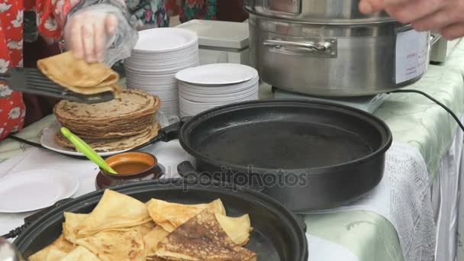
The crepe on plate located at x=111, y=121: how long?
0.20 metres

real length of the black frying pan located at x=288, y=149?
0.42 metres

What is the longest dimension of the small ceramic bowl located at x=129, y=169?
0.12 metres

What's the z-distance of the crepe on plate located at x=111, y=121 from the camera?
1.71 metres

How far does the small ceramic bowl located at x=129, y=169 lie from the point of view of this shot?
1.62 metres

